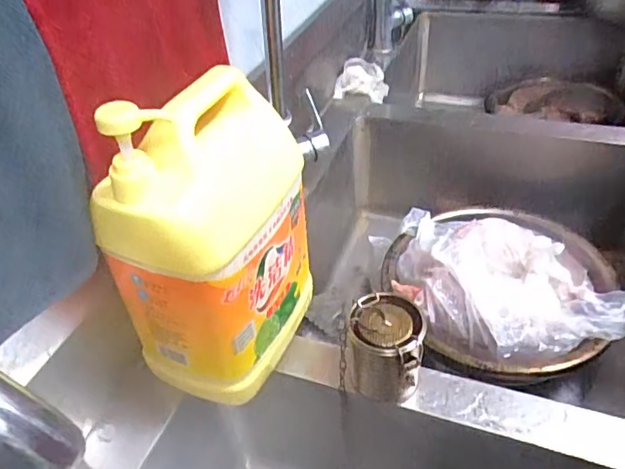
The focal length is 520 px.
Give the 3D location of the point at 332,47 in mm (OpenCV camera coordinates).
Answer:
(40, -376, 1053)

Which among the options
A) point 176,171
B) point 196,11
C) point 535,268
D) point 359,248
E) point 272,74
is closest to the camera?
point 176,171

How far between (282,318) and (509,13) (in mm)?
1190

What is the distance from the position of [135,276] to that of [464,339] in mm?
484

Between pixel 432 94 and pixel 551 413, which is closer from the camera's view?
pixel 551 413

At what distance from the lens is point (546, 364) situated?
700 millimetres

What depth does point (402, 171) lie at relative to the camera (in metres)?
1.093

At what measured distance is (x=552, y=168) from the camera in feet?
3.630

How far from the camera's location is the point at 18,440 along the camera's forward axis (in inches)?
6.58

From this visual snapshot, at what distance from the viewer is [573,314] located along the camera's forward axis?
0.739 m

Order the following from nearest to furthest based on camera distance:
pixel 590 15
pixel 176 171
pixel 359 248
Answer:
pixel 176 171, pixel 359 248, pixel 590 15

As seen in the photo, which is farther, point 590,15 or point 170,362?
point 590,15

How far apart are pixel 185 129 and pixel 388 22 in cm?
86.6

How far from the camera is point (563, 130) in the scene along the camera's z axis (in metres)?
0.886

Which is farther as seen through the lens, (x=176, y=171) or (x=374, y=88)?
(x=374, y=88)

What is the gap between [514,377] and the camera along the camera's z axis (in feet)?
2.332

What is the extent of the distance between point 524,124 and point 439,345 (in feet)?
1.405

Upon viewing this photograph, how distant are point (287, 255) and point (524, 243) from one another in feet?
1.565

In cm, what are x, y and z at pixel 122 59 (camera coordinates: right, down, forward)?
(-16.3, -15.0, 44.7)

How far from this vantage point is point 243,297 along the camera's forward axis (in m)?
0.455

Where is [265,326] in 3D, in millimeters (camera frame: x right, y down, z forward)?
(-46, 90, 511)

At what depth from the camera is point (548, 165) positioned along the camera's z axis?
1092mm

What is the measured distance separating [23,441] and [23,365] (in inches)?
12.15
